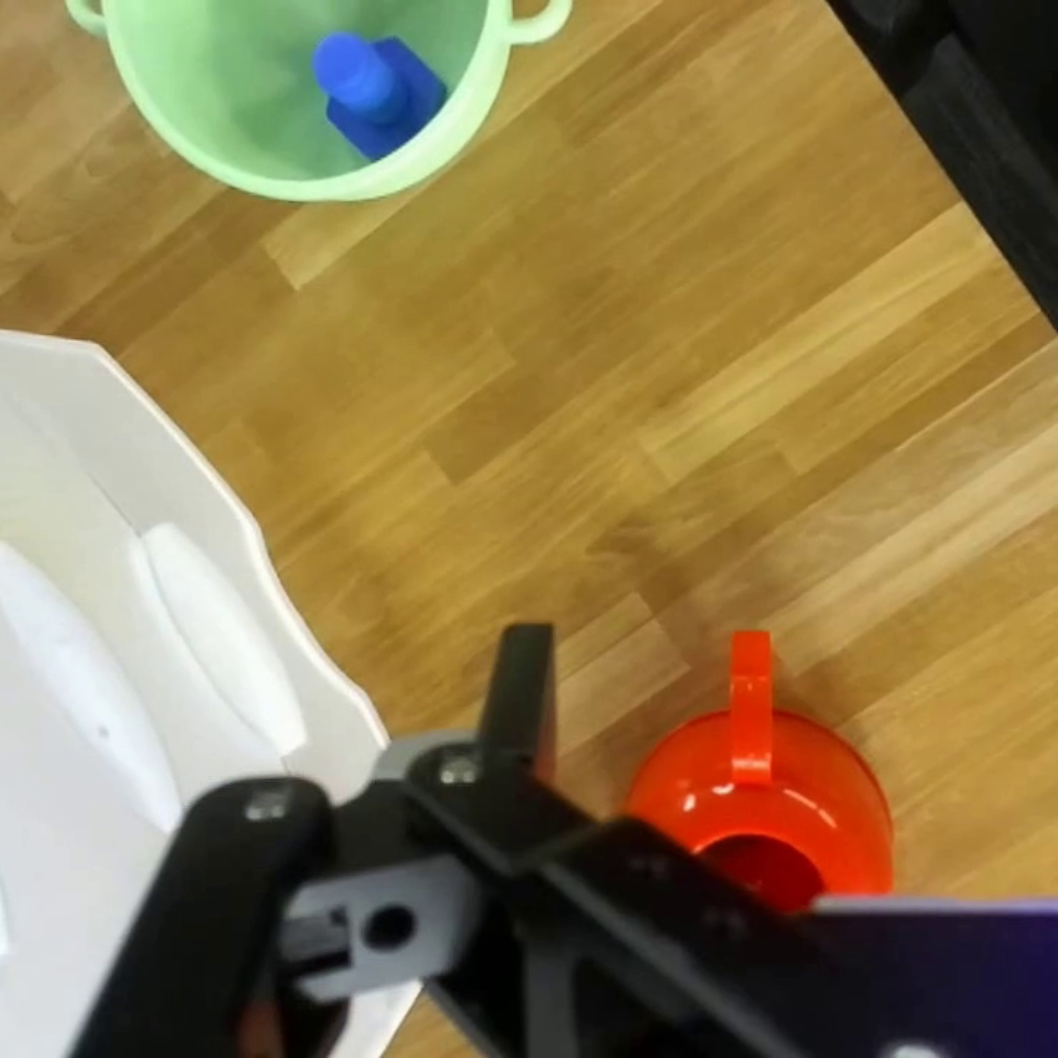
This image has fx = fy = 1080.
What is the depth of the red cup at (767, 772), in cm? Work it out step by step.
Real span ≈ 9.1 cm
Edge pixels: (693, 720), (891, 860)
Span in the image = sqrt((891 - 693)^2 + (860 - 720)^2) = 242 px
Distance = focal length * real span / span in the image = 1080 * 9.1 / 242 = 40.6 cm
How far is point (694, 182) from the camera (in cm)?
44.9
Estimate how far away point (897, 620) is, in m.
0.459
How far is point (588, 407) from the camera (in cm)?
46.4
